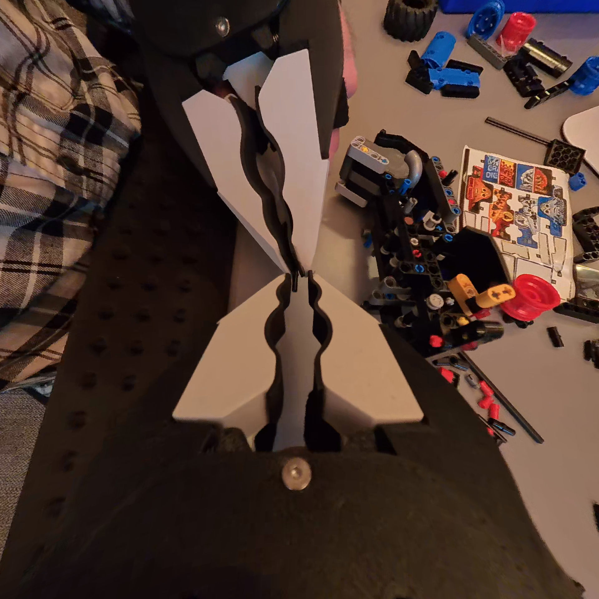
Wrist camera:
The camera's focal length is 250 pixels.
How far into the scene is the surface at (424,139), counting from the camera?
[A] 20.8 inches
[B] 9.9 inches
B
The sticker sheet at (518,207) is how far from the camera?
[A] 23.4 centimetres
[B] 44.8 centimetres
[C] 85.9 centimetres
A
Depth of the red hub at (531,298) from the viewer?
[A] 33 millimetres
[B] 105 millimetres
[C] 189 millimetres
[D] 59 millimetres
C
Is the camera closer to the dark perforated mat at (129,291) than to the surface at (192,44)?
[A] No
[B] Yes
A
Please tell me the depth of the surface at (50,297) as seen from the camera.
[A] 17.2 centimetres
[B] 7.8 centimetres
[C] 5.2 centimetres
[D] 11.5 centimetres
A
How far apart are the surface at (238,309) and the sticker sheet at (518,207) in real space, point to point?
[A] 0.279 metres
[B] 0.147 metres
A
